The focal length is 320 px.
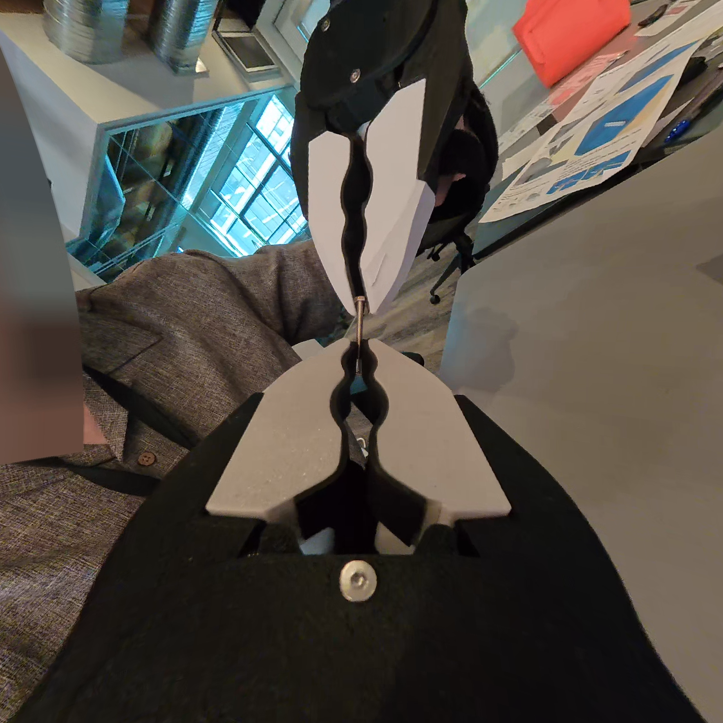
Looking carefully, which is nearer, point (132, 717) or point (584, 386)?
point (132, 717)

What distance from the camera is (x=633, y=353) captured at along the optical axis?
240 millimetres

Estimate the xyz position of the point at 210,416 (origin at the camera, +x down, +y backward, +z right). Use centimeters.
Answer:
(5.2, -29.4, -14.2)

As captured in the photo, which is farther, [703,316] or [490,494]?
[703,316]

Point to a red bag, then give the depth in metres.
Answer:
(568,32), 1.177 metres

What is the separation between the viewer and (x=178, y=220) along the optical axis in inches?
174.49

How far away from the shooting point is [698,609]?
138mm

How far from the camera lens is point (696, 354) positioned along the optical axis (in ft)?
0.690

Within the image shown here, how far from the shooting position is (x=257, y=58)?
3.611 meters

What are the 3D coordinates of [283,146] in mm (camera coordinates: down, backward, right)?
(-3061, -4512, -1120)

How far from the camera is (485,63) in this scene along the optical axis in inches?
143.93

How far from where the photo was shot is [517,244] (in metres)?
0.488

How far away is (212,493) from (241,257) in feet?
1.415

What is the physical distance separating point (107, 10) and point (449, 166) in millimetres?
3441

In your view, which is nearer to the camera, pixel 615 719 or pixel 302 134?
pixel 615 719

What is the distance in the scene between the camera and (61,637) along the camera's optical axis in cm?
19.3

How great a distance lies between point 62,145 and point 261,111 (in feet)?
8.605

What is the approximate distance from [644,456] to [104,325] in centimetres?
44.5

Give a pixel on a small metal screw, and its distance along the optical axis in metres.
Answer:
(360,325), 0.143 metres
